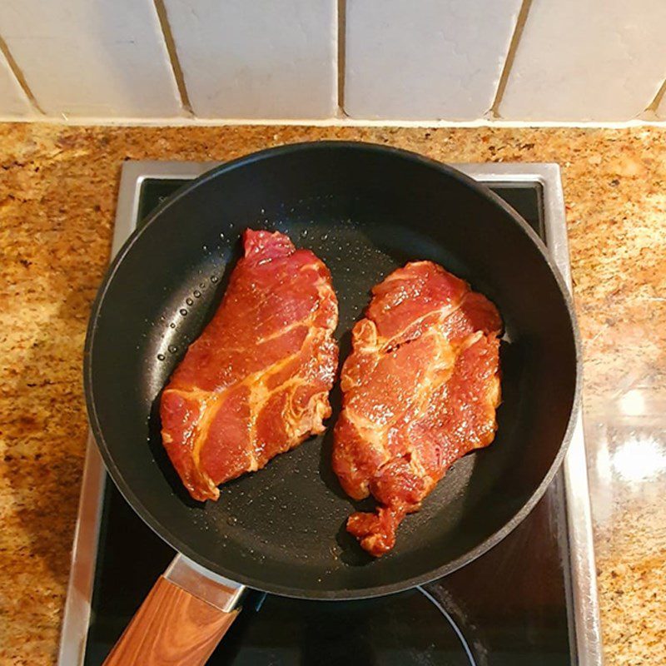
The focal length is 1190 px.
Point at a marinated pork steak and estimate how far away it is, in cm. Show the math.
Position in the image: (413, 394)
Opposite edges: (368, 551), (450, 274)
Span in pixels = sqrt((450 - 368)**2 + (551 - 274)**2) = 289 px
True span ~ 17.5 cm
Depth = focal length * true span / span in pixels = 1190 * 17.5 / 289 = 72.1 cm
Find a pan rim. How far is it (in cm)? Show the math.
Position in the image: (293, 590)
Opposite edges: (103, 454), (569, 300)
Span in pixels = sqrt((569 - 103)**2 + (454 - 300)**2) = 491 px
True span ~ 27.0 cm
Depth = focal length * true span / span in pixels = 1190 * 27.0 / 491 = 65.4 cm
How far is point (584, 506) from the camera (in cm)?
69.9
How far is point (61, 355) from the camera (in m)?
0.742
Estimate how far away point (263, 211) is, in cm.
76.1
